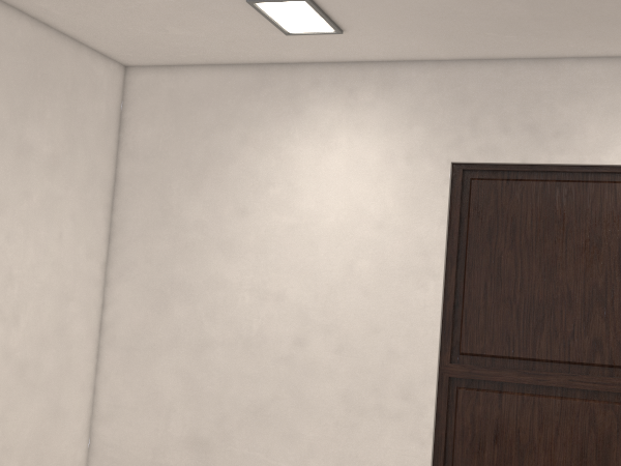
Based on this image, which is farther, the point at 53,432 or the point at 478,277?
the point at 53,432

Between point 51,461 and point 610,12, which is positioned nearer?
point 610,12

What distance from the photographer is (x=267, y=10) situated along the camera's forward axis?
15.2 feet

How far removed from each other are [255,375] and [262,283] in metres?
0.54

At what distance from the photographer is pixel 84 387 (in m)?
5.69

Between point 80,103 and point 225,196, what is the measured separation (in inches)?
40.0

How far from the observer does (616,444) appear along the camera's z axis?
15.4ft

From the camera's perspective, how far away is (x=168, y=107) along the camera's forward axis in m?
5.83

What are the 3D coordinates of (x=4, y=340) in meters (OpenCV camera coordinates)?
(-1.64, 0.58, 4.99)

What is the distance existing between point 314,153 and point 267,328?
1.07 m

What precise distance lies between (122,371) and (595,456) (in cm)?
285

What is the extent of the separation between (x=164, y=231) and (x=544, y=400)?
251 centimetres

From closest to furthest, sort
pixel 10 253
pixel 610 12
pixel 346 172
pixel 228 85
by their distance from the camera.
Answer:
pixel 610 12 < pixel 10 253 < pixel 346 172 < pixel 228 85

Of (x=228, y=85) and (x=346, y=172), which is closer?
(x=346, y=172)

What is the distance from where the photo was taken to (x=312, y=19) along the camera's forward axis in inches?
185

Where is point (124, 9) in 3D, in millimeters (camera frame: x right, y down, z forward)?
(-964, -1159, 4836)

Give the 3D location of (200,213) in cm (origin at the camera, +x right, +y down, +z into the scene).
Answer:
(-67, -12, 567)

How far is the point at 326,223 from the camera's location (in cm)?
537

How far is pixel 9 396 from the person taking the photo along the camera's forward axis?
16.6 feet

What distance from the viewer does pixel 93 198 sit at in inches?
225

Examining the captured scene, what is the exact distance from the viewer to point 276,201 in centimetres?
550

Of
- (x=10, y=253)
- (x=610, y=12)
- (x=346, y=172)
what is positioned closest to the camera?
(x=610, y=12)

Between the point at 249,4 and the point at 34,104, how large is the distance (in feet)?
4.69
